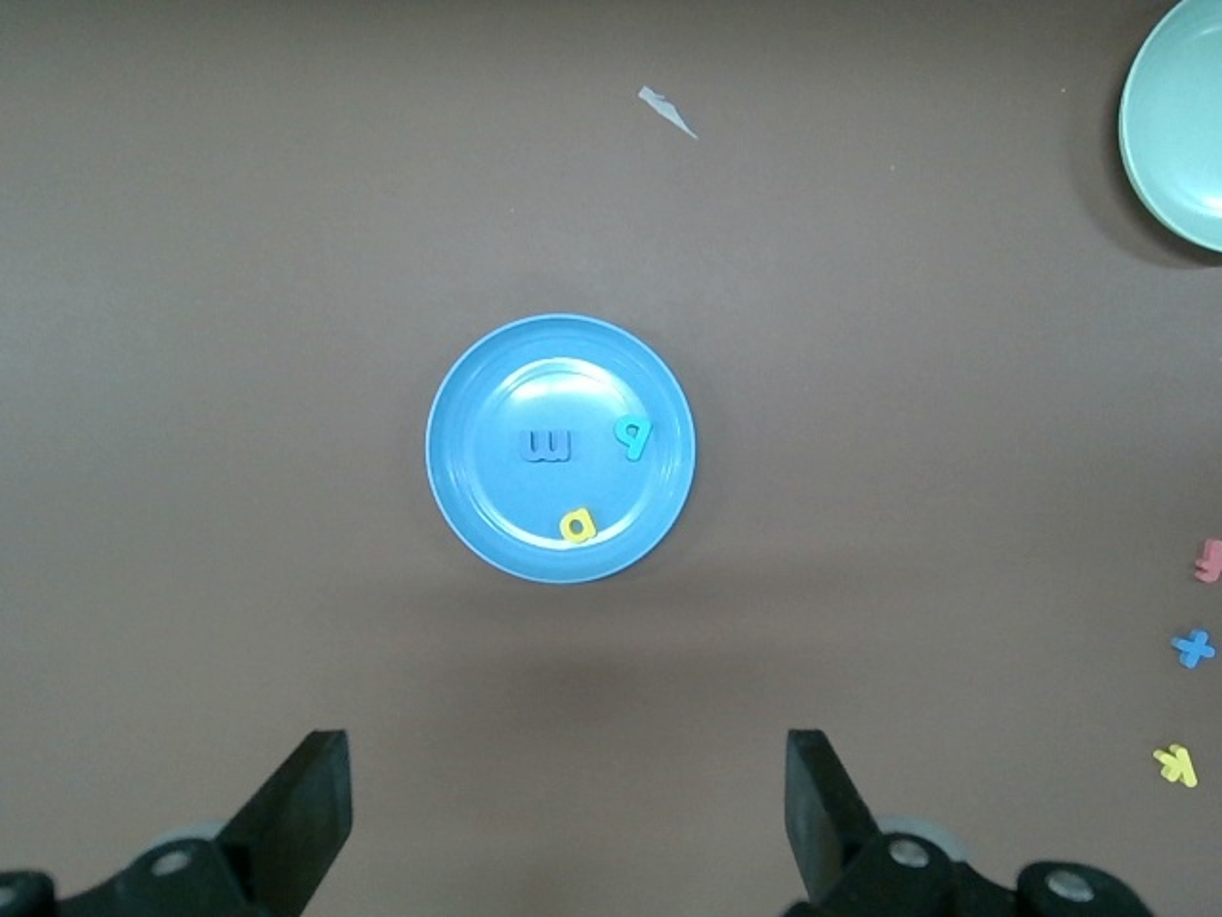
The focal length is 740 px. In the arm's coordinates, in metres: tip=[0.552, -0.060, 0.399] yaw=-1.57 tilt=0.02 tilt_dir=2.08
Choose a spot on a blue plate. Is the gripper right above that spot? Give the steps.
Blue plate: at (562, 430)
Spot straight below the gripper: (614, 497)
Error right in the image ≈ -0.038 m
Error up in the image ≈ 0.051 m
Image right, in the arm's axes = (cos(yaw), sin(yaw)) = (cos(-1.57), sin(-1.57)) = (0.001, -1.000)
Image up, in the arm's axes = (-sin(yaw), cos(yaw)) = (1.000, 0.001)
Move = error right * image right + error up * image up = -0.038 * (0.001, -1.000) + 0.051 * (1.000, 0.001) = (0.051, 0.038) m
Target = tip + move = (0.552, -0.060) + (0.051, 0.038) = (0.603, -0.022) m
Distance to move = sqrt(0.051^2 + 0.038^2) = 0.064 m
Lined up (within 0.02 m)? 0.064 >= 0.02, so no
